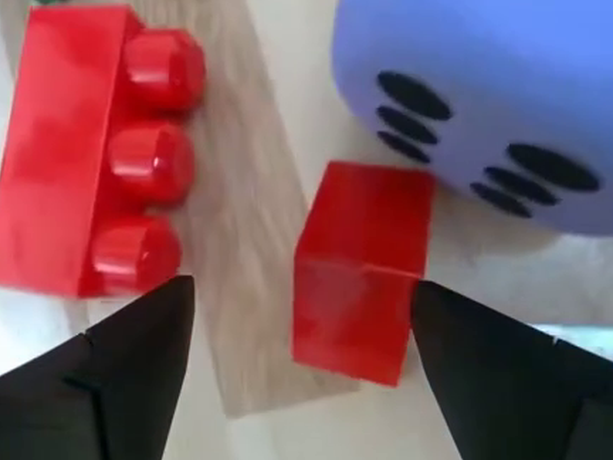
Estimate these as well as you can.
Q1. How much lateral travel brings the tool tip in line with the long red brick at pixel <83, 173>? In metres, please. Reply in plain English.
A1. That's 0.066 m to the left.

Q2. Is the purple dice at pixel <529, 88> on the left or right of the gripper as seen in the photo? Reply in plain English.
A2. right

Q3. Looking at the image, does the small red wedge-shaped brick at pixel <358, 273> sit to the right of the end effector? Return a boolean.
A3. true

